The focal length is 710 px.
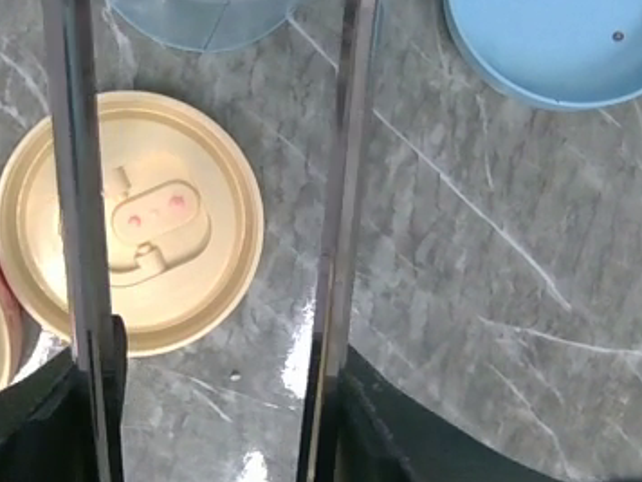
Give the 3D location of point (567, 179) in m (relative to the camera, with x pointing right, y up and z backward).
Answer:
(0.121, 0.030, -0.363)

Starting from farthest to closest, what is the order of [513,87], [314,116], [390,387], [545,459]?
[545,459]
[314,116]
[513,87]
[390,387]

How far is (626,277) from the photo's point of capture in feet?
1.24

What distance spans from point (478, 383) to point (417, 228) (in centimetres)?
8.9

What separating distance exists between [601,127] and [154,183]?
220 millimetres

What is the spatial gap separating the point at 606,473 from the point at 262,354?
0.20m

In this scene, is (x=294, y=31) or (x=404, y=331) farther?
(x=404, y=331)

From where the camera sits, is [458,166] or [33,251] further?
[458,166]

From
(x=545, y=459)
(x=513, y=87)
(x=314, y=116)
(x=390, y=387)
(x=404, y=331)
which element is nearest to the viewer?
(x=390, y=387)

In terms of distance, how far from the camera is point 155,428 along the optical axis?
13.32 inches

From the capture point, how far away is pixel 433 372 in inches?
14.36

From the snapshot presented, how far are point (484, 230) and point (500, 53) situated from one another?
0.09 m

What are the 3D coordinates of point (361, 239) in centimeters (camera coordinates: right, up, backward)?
(1.9, 0.1, -34.5)

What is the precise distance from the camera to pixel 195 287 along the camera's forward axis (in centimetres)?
32.4

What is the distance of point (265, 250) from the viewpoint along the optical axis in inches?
13.23

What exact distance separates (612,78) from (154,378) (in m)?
0.25

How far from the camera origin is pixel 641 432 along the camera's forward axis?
396 mm

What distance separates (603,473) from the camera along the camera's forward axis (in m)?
0.40

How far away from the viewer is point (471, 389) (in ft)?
1.22

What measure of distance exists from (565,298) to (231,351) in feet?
0.56

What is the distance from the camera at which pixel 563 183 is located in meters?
0.36

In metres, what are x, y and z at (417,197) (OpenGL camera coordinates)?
(0.046, 0.021, -0.348)

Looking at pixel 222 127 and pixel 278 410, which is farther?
pixel 278 410
